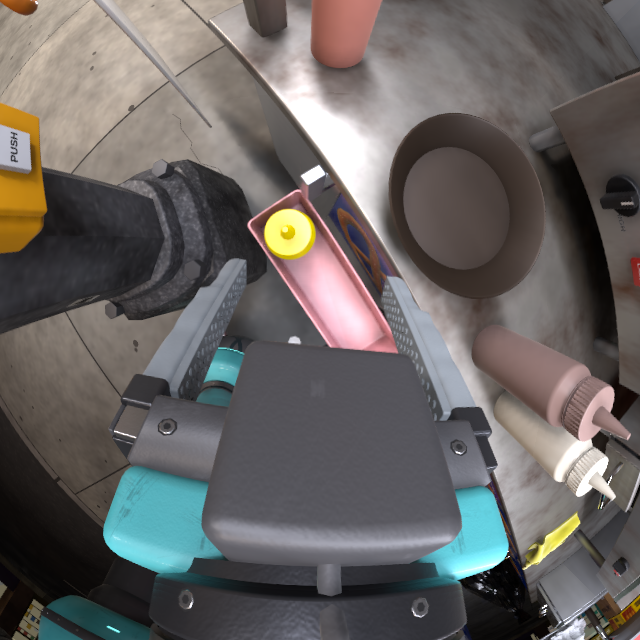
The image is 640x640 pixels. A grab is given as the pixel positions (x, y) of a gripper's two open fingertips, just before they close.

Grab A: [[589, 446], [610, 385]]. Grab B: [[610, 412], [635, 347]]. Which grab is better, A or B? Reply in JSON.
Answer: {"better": "A", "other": "finger_hits_object"}

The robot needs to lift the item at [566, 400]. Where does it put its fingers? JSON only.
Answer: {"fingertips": [[581, 447], [614, 384]]}

